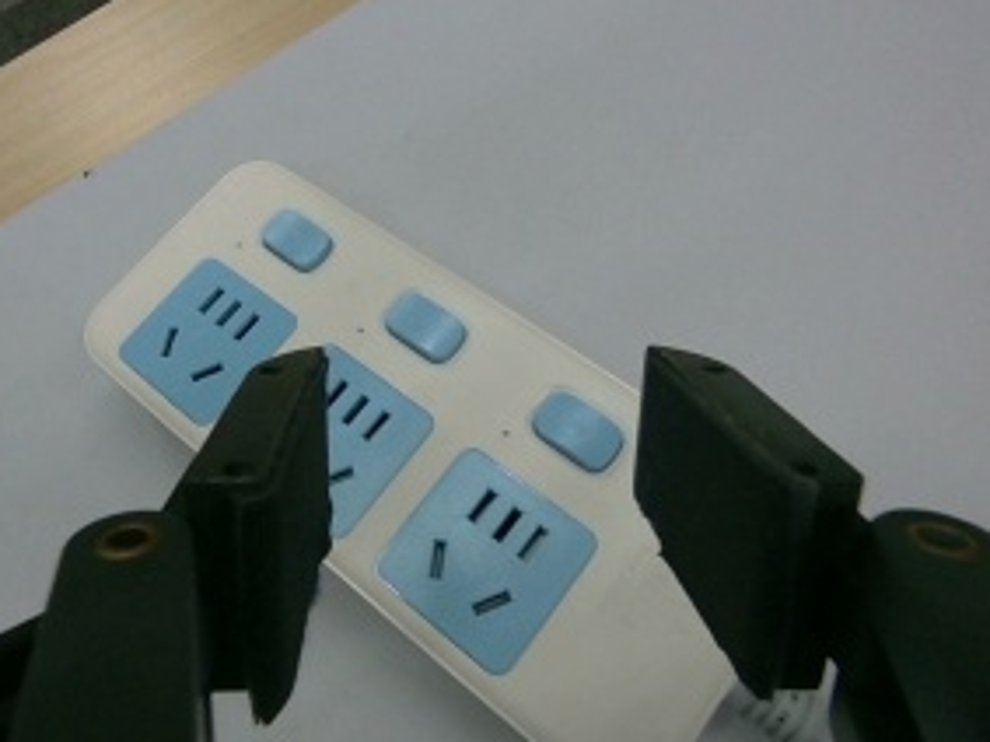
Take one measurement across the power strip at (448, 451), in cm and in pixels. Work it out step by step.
True size: about 16.4 cm
Opposite edges: (180, 222), (725, 689)
Apparent size = sqrt((725 - 180)^2 + (689 - 222)^2) = 718 px
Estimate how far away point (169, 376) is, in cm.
18.0
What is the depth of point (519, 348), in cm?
17.1
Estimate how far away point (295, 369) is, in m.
0.096
